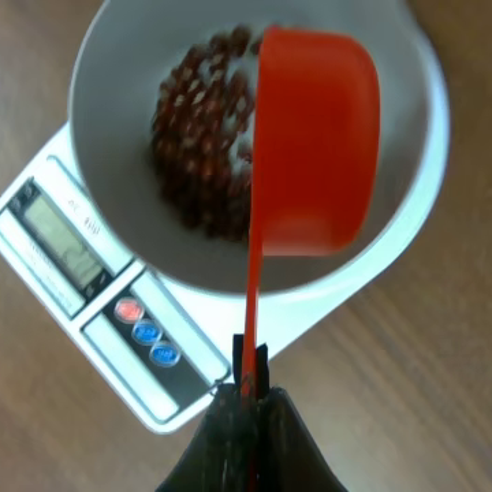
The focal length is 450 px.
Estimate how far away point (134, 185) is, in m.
0.170
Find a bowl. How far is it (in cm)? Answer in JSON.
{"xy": [100, 82], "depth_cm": 15.7}
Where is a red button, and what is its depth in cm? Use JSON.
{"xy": [129, 313], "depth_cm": 22.7}
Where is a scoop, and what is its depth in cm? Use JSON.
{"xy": [315, 144], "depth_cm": 9.9}
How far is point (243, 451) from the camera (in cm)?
7.0
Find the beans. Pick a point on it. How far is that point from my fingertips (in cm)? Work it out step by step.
Where the fingertips would meet: at (259, 408), depth ≈ 9.5 cm
Beans: at (202, 151), depth ≈ 18.5 cm
Ahead = object depth - fingertip depth = 18.5 - 9.5 = 9.0 cm
Right of the fingertips ≈ -2.4 cm
Down from the fingertips ≈ -7.4 cm
Straight-line distance = √(ahead² + right² + down²) = √(9.0² + (-2.4)² + (-7.4)²) = 11.9 cm
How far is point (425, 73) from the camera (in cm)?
13.6
